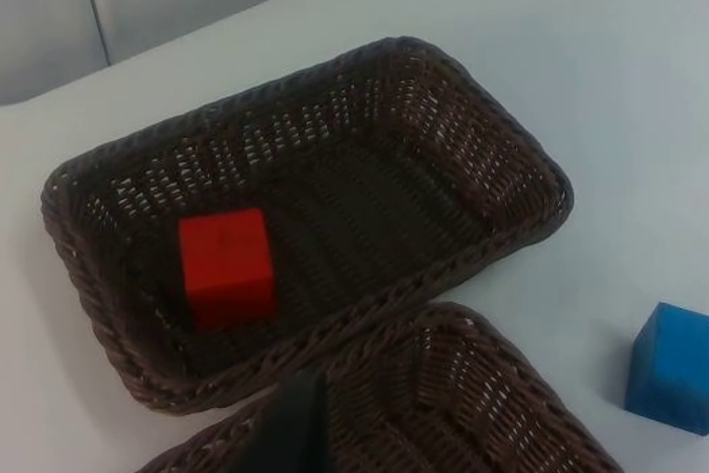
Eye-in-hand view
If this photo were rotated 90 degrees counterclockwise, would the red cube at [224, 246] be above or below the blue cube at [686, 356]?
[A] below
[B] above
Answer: A
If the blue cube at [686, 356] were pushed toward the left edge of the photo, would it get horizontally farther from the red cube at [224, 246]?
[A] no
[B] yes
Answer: A
